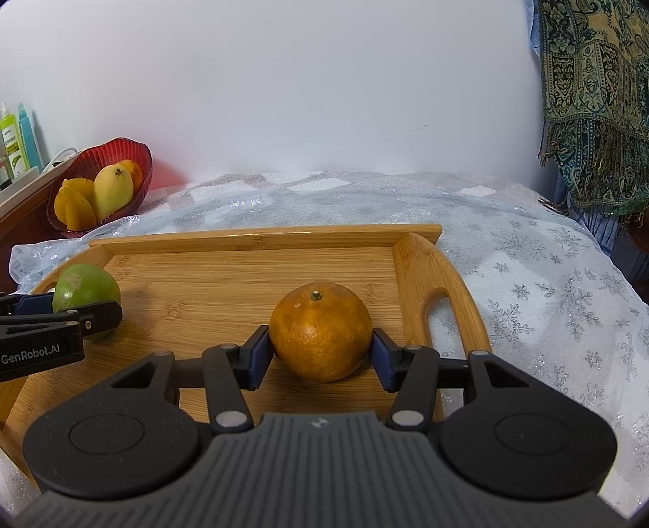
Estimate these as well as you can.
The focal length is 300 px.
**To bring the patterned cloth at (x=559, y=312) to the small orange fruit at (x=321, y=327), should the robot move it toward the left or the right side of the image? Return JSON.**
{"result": "left"}

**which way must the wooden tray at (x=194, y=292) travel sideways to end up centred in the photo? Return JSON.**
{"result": "right"}

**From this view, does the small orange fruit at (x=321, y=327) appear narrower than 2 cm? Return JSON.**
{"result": false}

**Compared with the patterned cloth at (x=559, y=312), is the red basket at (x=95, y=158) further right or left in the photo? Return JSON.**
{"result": "left"}

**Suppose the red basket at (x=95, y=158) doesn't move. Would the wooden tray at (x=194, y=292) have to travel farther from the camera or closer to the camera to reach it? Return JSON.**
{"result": "farther"}

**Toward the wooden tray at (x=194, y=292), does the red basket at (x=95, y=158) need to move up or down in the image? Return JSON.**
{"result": "down"}

